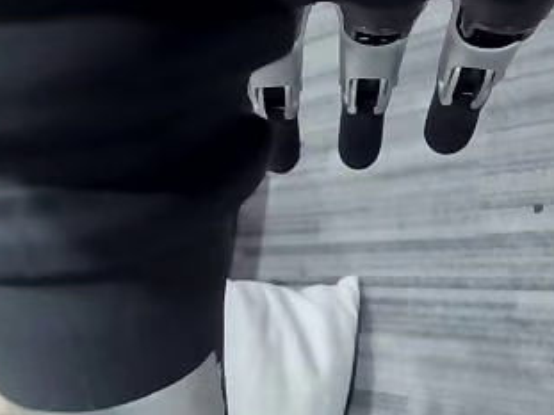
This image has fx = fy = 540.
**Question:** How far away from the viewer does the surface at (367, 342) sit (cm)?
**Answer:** 66.1cm

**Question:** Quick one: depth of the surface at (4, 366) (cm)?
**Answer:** 6.4cm

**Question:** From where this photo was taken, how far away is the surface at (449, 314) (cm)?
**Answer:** 61.1cm

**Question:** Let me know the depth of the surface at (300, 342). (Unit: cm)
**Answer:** 69.1cm

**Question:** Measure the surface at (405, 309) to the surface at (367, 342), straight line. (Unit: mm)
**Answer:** 64mm

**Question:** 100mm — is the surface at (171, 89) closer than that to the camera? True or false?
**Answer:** true

